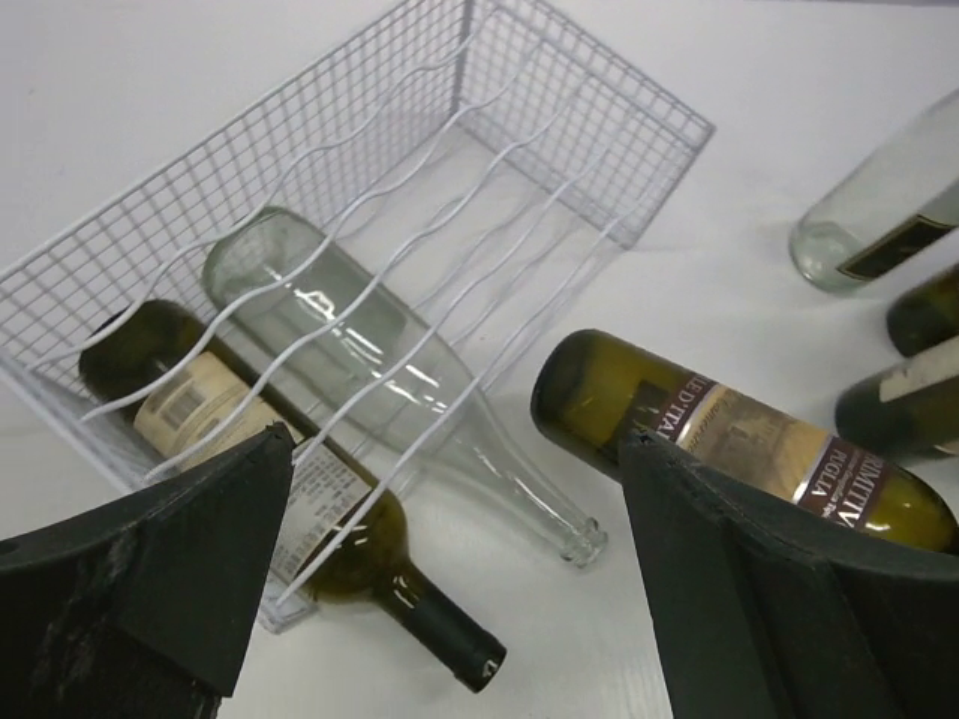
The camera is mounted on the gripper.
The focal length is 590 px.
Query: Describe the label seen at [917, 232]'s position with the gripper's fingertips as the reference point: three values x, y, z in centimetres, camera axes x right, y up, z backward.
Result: (32.1, 11.6, -27.1)
